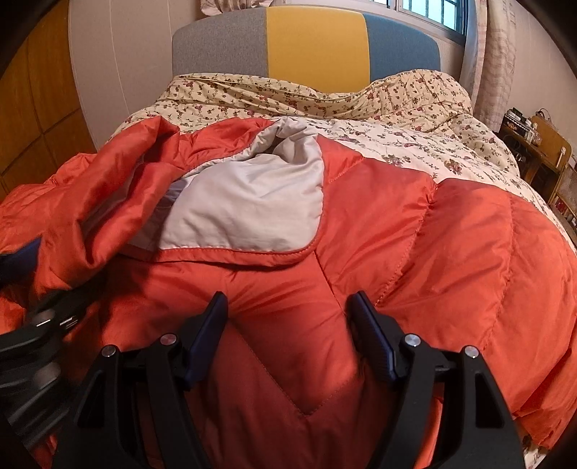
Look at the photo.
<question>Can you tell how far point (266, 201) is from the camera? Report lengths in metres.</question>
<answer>0.113</answer>
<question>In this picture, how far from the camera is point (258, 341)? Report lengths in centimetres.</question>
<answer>9.7</answer>
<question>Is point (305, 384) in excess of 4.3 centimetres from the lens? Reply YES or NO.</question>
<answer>YES</answer>
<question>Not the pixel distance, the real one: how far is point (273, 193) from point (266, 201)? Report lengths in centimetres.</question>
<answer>0.6</answer>
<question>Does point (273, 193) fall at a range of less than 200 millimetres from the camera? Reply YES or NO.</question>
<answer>YES</answer>
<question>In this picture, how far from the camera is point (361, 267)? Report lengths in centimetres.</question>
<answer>11.3</answer>
